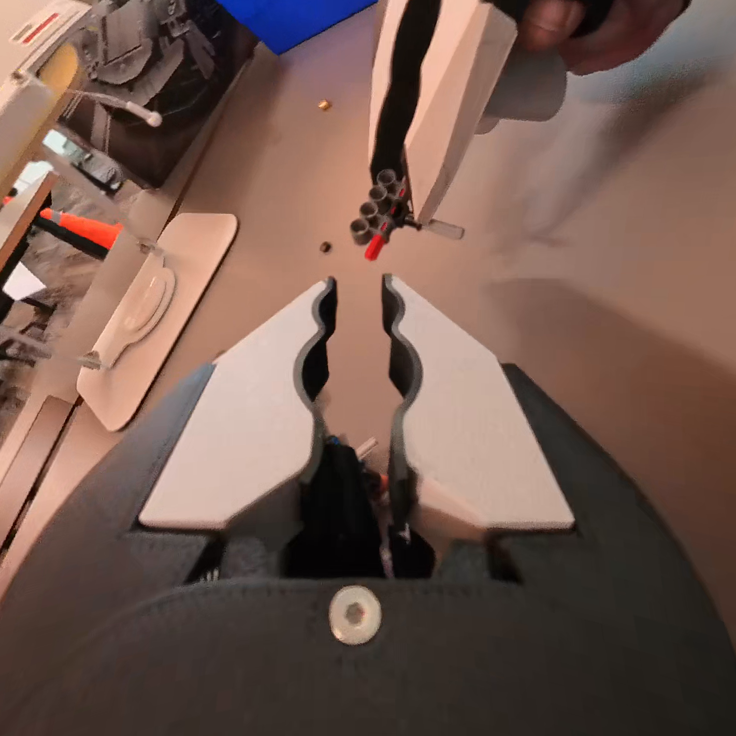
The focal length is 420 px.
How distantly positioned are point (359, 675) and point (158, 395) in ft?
1.150

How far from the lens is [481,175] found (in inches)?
9.12

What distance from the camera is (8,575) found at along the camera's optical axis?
0.383m

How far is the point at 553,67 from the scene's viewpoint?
14.0 cm

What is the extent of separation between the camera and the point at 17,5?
307 mm

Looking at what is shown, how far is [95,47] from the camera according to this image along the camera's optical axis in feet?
1.488

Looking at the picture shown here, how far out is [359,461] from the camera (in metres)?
0.209

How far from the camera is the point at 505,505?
0.225ft

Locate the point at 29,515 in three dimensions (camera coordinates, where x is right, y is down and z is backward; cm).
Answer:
(-32.2, 13.6, -40.7)

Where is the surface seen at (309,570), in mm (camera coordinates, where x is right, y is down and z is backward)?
(-23, 77, -171)

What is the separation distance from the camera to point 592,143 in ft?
0.647

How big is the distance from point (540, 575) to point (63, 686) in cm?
5.7

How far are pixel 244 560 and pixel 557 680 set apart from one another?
39mm

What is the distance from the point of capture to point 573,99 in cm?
21.2

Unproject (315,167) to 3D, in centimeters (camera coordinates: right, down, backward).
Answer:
(-4.6, -17.5, -34.0)

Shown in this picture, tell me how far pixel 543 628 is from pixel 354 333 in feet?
0.665
